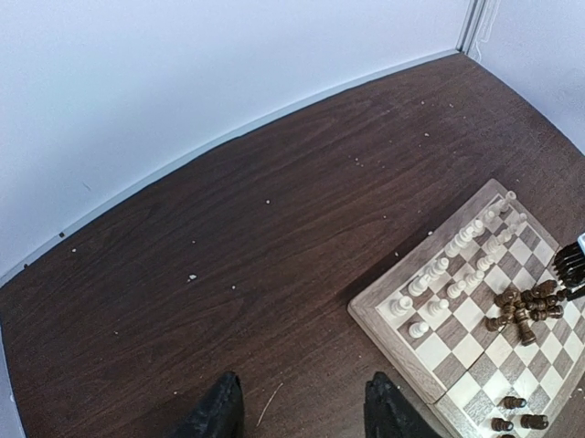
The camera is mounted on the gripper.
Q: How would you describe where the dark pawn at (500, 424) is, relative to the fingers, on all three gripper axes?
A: 0.208 m right / 0.198 m down / 0.065 m forward.
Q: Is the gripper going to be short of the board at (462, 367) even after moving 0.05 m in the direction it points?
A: Yes.
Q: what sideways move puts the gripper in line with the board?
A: 0.168 m right.
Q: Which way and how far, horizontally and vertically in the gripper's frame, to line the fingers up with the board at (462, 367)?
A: 0.168 m right / 0.160 m down.
